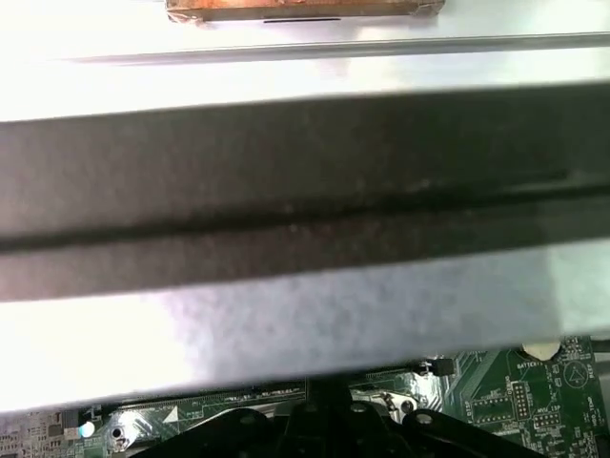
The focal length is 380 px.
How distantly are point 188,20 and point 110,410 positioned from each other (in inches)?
7.83

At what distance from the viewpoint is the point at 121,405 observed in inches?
6.15

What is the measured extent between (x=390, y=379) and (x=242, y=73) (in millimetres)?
175

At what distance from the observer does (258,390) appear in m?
0.16

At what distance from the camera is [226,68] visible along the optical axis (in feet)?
0.69

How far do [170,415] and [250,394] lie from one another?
35 millimetres

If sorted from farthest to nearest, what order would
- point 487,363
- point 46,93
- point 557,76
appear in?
point 557,76
point 46,93
point 487,363

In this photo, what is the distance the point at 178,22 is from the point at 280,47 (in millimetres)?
58

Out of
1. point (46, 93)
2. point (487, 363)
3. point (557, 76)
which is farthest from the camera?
point (557, 76)

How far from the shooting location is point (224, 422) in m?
0.10

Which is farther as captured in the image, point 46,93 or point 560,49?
point 560,49

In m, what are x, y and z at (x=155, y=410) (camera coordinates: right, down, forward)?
(-0.063, 0.076, 0.160)

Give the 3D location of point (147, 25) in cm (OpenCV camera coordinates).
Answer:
(-8.6, -11.5, 20.8)

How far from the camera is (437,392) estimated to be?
0.563 ft

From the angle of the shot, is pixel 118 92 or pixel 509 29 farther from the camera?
pixel 509 29

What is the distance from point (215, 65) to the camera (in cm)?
20.9

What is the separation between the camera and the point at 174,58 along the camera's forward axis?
0.21 meters

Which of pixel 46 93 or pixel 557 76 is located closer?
pixel 46 93

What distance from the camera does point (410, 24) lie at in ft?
0.73

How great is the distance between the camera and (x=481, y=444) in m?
0.09

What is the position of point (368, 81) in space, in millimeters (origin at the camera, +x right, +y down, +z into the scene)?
(37, -87, 216)

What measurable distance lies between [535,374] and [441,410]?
49 millimetres

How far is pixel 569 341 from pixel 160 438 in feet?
0.64
